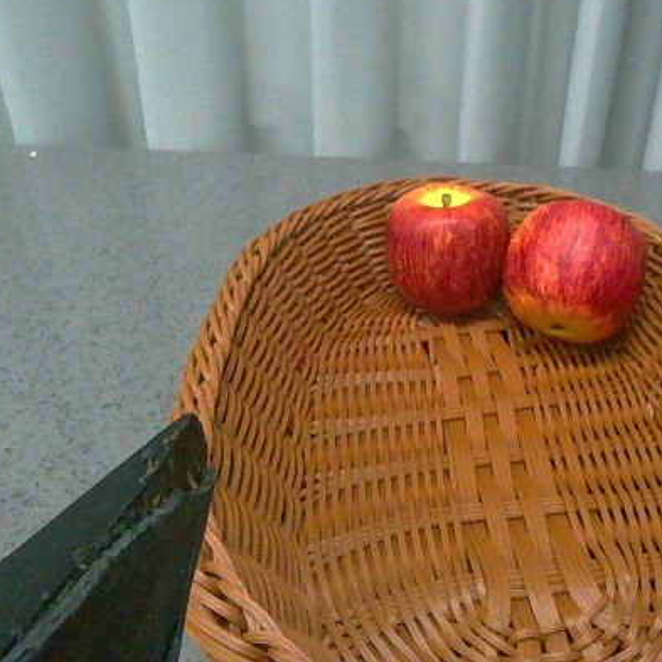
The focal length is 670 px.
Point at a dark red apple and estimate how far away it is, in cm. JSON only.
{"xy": [447, 231], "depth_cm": 33.5}
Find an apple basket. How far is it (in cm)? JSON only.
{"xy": [455, 496], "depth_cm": 26.7}
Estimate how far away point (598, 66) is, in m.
0.605
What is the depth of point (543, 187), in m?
0.408
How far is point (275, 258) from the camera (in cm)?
34.3
